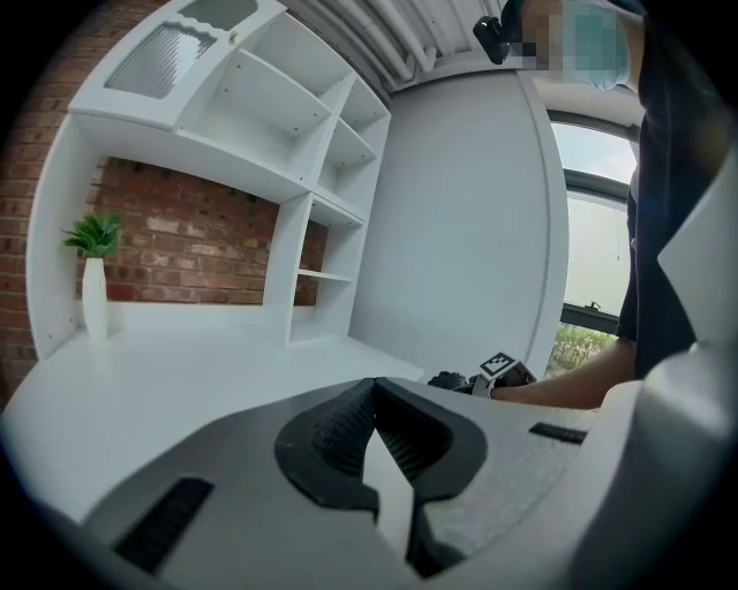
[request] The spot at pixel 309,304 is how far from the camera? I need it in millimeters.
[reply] I'd say 946 mm.
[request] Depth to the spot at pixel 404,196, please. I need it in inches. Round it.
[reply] It's 39 in away.
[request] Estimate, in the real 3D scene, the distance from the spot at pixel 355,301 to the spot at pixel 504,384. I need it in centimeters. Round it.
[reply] The distance is about 98 cm.
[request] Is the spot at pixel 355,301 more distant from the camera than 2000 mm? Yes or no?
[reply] no
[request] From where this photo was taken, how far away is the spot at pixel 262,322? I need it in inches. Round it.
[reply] 26 in.
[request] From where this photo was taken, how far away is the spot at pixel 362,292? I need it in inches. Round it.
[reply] Estimated at 44 in.
